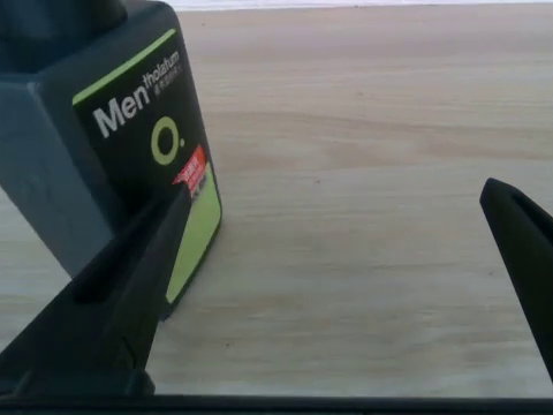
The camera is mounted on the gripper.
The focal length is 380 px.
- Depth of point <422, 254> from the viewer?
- Approximately 16.7 centimeters.
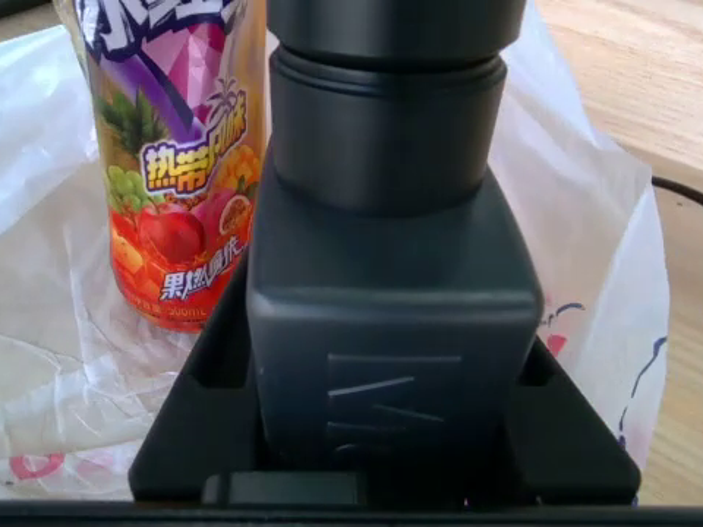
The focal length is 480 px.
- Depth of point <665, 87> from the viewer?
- Approximately 28.5 centimeters.
